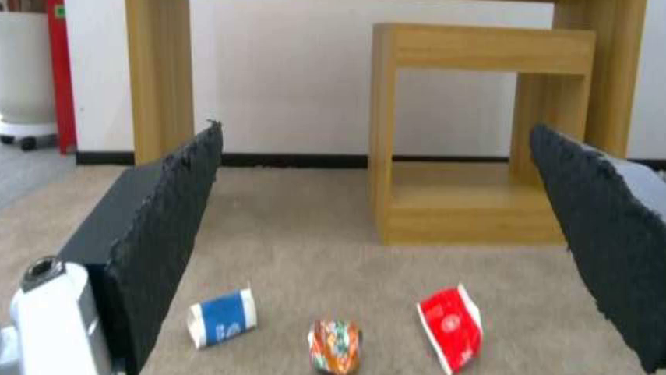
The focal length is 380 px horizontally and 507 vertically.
Find a blue-white carton. Give the pixel, then the depth in cm. (Use "skip" if it's out of view.)
(222, 319), 70.3 centimeters

From this vantage point, how far off is the red paper box? Tell me briefly. (Use "skip" if it's out of view.)
About 69.2 centimeters from the camera.

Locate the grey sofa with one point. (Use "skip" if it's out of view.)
skip

Give a pixel on the crumpled orange wrapper, and its distance along the optical axis in cm. (Use "skip" if it's out of view.)
(334, 348), 64.4 centimeters

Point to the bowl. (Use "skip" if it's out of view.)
skip

